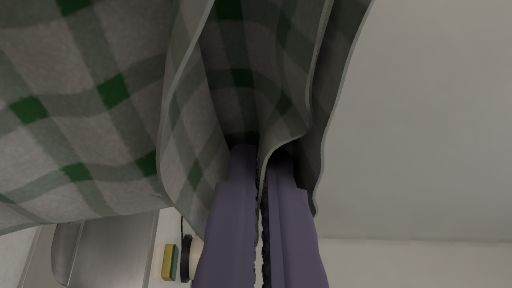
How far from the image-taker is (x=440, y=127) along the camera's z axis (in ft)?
3.38

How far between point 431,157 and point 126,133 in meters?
1.21

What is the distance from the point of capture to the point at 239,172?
0.14m

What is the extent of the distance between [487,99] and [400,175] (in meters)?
0.43

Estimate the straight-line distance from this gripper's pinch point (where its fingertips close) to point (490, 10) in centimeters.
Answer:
73.4

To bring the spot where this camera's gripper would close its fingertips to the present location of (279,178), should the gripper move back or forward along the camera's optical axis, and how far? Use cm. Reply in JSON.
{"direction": "back", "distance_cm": 3.3}

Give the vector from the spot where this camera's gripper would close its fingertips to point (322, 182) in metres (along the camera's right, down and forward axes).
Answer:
(0.242, 0.133, 1.174)

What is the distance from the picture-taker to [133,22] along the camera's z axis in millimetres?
127

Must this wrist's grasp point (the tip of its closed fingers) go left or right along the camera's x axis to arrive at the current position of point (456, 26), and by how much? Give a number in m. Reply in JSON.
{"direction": "right", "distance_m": 0.396}

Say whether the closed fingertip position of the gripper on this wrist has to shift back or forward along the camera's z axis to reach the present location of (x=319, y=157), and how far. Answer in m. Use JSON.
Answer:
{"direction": "back", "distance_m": 0.045}

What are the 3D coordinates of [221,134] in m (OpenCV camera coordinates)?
(-0.015, -0.004, 0.162)

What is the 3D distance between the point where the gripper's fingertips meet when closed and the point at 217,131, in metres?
0.03

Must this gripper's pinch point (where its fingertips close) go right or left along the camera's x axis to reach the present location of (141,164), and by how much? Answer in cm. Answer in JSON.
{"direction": "left", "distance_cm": 4.7}

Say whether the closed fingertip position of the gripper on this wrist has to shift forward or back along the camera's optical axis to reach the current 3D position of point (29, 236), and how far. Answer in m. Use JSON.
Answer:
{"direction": "forward", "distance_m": 0.226}

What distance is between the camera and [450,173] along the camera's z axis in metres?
1.27

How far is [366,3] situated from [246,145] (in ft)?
0.30

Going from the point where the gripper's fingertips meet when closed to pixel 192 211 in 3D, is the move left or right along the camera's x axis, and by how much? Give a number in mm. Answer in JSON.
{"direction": "left", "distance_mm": 26}

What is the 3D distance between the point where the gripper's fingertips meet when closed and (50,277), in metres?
0.39

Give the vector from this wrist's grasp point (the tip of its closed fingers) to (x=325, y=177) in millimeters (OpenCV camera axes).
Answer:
(247, 111, 1139)

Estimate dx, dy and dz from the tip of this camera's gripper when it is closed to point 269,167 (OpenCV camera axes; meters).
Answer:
(0.004, 0.001, -0.024)
